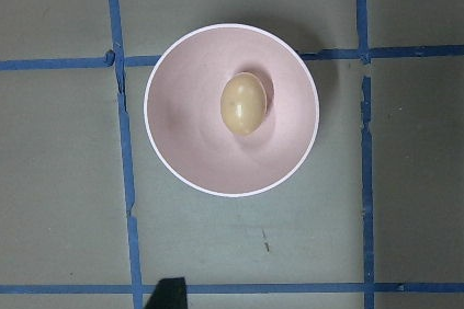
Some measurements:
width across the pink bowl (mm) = 148
